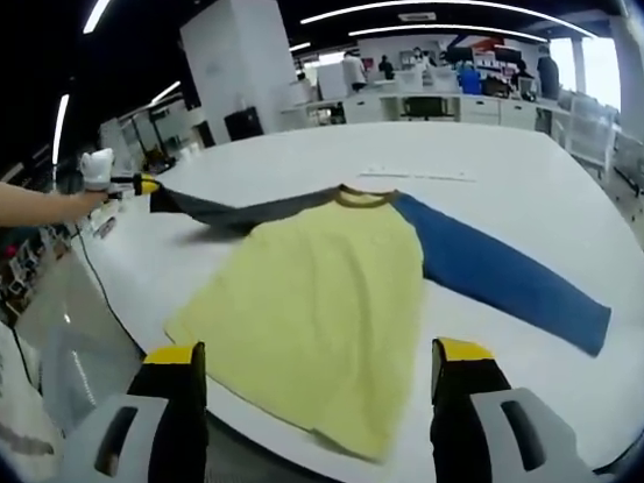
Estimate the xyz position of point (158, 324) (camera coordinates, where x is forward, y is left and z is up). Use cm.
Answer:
(32.8, 27.0, -13.9)

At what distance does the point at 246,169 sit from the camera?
0.849m

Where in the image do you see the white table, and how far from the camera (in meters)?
[509,190], 0.411 meters

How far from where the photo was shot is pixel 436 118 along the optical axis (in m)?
2.687

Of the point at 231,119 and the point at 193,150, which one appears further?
the point at 231,119

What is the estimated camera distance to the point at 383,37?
4804 millimetres

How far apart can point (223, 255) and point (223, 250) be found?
1.4cm

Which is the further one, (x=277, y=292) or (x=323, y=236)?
(x=323, y=236)

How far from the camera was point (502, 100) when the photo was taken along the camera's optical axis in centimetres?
146.8

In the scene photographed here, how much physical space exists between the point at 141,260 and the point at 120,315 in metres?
0.195

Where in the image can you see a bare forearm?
(8, 201)

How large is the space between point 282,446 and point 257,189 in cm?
61.5

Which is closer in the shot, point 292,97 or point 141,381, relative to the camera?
point 141,381

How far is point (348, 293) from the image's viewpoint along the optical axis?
0.310 meters

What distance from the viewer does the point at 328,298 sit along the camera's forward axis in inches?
12.24

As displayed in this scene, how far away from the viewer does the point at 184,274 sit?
423 millimetres

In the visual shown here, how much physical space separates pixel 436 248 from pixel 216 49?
342.9 centimetres

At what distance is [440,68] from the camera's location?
1.683 metres

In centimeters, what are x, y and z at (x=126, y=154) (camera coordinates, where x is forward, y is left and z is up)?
(468.8, 516.3, 228.6)
